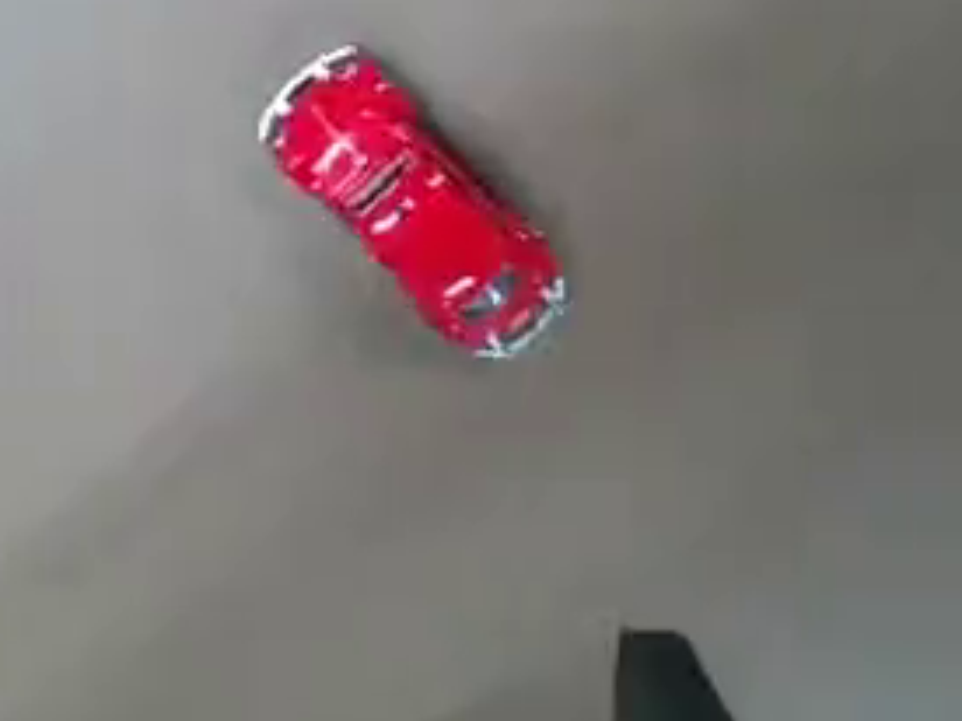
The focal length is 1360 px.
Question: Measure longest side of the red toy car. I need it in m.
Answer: About 0.116 meters.

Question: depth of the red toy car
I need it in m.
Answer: About 0.430 meters.

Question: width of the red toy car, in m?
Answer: About 0.039 meters.

